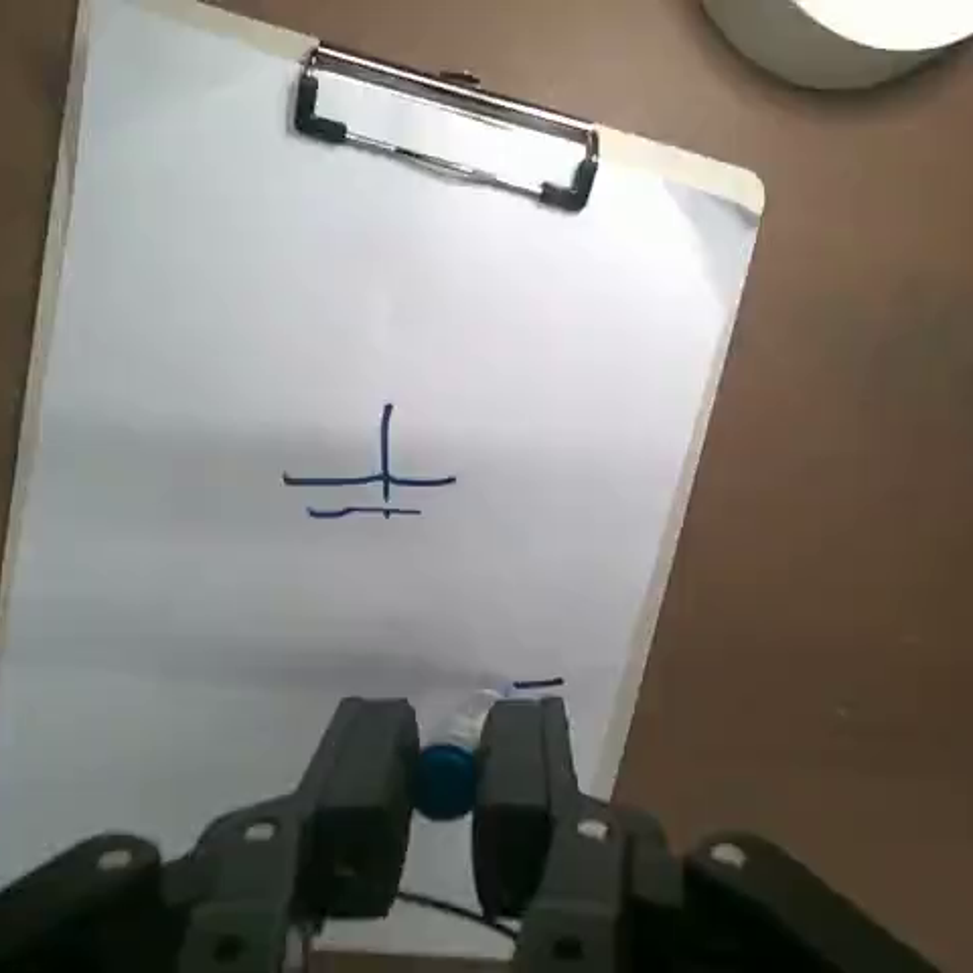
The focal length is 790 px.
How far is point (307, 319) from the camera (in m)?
0.250
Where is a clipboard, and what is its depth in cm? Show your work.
Location: (106, 734)
Opposite edges: (21, 444), (675, 537)
Span in pixels = sqrt((675 - 21)^2 + (537 - 444)^2) = 661 px
Physical span: about 22.1 cm
Distance = focal length * physical span / span in pixels = 790 * 22.1 / 661 = 26.4 cm
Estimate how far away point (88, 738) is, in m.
0.263
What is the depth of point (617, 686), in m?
0.296
